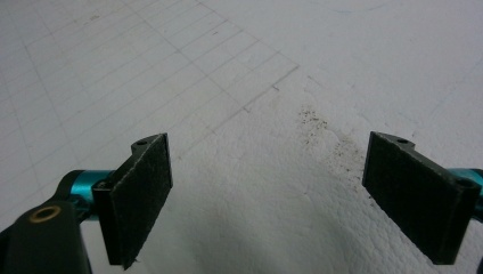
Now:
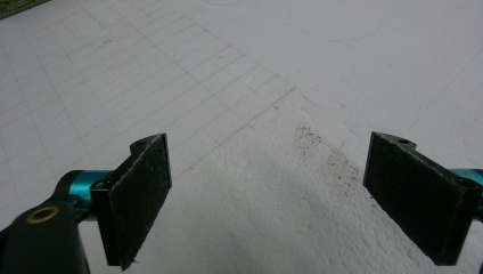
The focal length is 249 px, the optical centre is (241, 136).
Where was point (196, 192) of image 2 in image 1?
[184, 185]
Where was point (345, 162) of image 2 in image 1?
[355, 152]
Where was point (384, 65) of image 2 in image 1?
[403, 39]
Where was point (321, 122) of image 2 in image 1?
[328, 106]
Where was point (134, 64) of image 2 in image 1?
[122, 42]
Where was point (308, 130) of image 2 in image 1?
[312, 115]
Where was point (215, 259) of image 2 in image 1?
[203, 262]
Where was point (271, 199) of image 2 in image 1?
[268, 194]
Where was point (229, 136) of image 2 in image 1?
[223, 121]
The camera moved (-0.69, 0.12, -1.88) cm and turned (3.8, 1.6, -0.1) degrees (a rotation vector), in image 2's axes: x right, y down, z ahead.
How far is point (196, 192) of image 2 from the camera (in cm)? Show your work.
Match in image 1: (184, 185)
Lens distortion: small
Corrected for the turn = (184, 185) rotated by (-3.8, -1.6, 0.1) degrees = (176, 203)
Disparity in x = 176 - 196 = -20 px
Pixels from centre = 176 - 241 = -65 px
Depth = (focal length * move right - pixels from centre * move ahead) / disparity = (249 * (-0.69) - (-65) * (-1.88)) / (-20) = (-171.81 - 122.2) / (-20) = -294.01 / (-20) = 14.7 cm
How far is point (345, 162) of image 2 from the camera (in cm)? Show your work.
Match in image 1: (355, 152)
Lens distortion: small
Corrected for the turn = (355, 152) rotated by (-3.8, -1.6, 0.1) degrees = (347, 169)
Disparity in y = 169 - 162 = 7 px, too small to triangulate
Depth ~ 14.4 cm
